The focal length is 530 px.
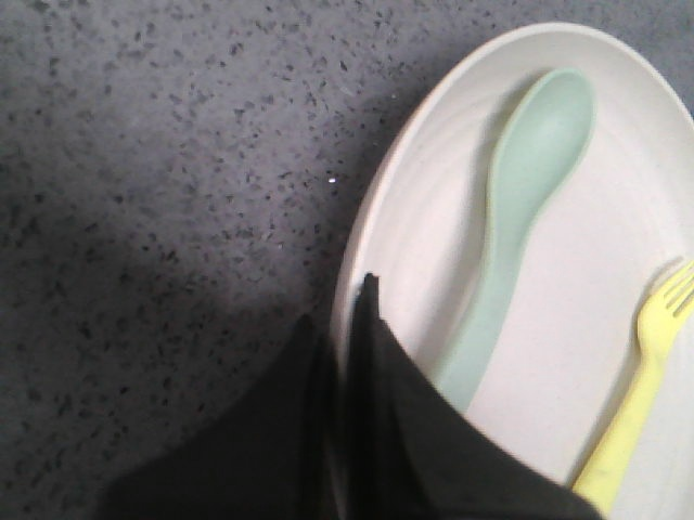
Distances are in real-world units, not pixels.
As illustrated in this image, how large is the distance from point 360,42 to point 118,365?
0.12m

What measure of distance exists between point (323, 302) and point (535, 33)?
0.10 m

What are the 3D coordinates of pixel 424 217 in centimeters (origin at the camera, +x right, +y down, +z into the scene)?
(2.4, -0.6, 16.8)

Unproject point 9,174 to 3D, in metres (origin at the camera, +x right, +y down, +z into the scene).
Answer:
(-0.069, -0.012, 0.110)

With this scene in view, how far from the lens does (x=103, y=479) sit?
11.5 cm

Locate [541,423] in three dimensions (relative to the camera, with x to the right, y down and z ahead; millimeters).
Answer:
(70, 68, 193)

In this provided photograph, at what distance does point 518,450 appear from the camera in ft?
0.61

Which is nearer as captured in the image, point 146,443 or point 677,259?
point 146,443

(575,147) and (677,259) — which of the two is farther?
(677,259)

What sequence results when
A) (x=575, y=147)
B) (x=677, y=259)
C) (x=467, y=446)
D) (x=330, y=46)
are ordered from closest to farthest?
(x=467, y=446)
(x=330, y=46)
(x=575, y=147)
(x=677, y=259)

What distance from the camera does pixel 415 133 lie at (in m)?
0.15

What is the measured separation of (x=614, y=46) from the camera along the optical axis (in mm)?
189

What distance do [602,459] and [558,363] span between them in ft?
0.13

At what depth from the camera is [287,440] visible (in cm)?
6.9

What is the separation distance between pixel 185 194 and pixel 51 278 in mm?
35

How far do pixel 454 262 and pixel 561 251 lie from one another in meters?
0.06

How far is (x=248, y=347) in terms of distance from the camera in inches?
5.36

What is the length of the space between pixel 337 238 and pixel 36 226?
76 millimetres

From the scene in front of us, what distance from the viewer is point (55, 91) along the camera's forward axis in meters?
0.12

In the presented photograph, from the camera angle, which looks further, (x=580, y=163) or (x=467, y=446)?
(x=580, y=163)

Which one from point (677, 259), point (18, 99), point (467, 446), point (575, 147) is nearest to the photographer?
point (467, 446)

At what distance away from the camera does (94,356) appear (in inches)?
4.55

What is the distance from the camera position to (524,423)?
0.617 feet
